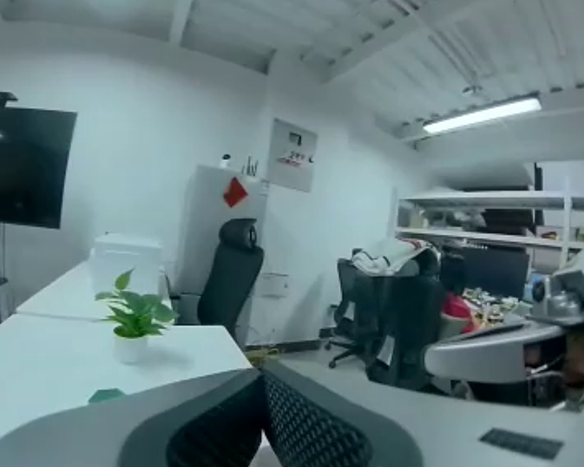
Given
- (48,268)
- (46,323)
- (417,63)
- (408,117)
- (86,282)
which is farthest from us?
(408,117)

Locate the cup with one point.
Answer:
[106, 398]

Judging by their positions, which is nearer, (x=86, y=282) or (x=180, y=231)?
(x=86, y=282)

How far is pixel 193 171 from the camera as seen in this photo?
1.866m

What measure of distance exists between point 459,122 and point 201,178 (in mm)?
2358

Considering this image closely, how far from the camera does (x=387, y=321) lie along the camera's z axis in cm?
134.2

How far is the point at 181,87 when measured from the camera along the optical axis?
1770 mm

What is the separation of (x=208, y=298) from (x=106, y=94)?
1.749m

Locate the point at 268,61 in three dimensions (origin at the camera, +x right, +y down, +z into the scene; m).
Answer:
(-0.189, -1.700, 2.170)

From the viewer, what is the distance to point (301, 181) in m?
2.188

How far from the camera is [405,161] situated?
3.276m

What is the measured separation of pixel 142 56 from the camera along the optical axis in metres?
1.572

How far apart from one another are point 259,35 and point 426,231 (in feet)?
8.772

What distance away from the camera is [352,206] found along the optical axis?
2.697 meters

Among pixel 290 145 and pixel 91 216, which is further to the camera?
pixel 290 145

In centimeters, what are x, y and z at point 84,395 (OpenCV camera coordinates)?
(-41.9, 33.8, 34.6)

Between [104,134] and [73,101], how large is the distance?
1.263ft

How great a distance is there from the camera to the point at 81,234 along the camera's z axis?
1.433 metres
